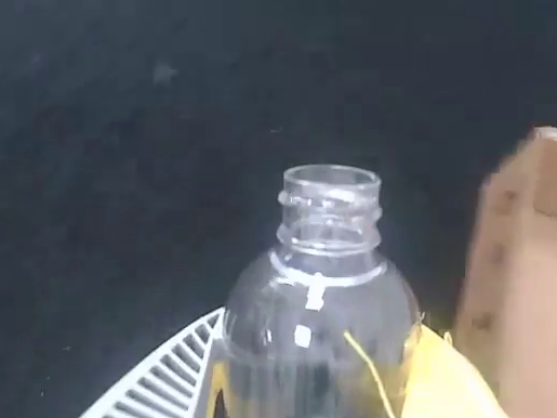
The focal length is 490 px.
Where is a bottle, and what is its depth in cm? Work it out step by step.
Pixel: (301, 395)
Opposite edges: (223, 342), (406, 342)
Span in pixels = 406 - 223 = 183 px
Physical span ≈ 4.1 cm
Distance from the camera = focal length * physical span / span in pixels = 490 * 4.1 / 183 = 11.0 cm
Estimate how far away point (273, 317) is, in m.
0.107
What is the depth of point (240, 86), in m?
0.283
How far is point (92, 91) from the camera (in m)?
0.269
